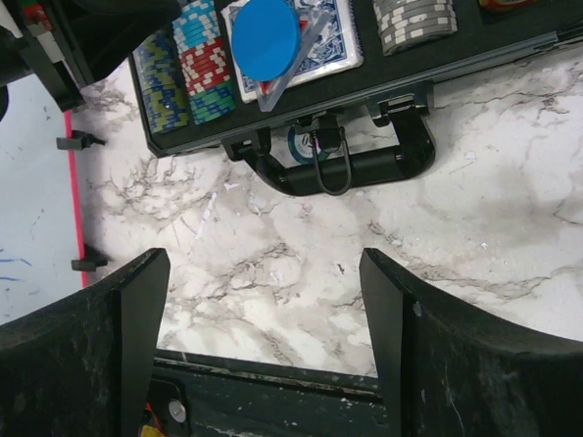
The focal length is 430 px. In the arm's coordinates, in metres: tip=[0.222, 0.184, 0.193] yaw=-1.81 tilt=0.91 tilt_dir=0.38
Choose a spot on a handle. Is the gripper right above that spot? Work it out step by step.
Handle: pixel (395, 163)
Going straight down, the gripper lands at: (430, 193)
Offset right in the picture ≈ -0.017 m
Offset up in the picture ≈ 0.022 m
Picture right, in the arm's axes = (cos(yaw), sin(yaw)) = (cos(-1.81), sin(-1.81)) = (-0.237, -0.972)
Picture up, in the arm's axes = (-sin(yaw), cos(yaw)) = (0.972, -0.237)
Move = offset right · picture right + offset up · picture up = -0.017 · (-0.237, -0.972) + 0.022 · (0.972, -0.237) = (0.025, 0.011) m
Target = tip + move = (0.222, 0.184) + (0.025, 0.011) = (0.247, 0.195) m
Length of the move = √(0.025² + 0.011²) = 0.027 m
Lined up (within 0.02 m)? 0.027 ≥ 0.02, so no
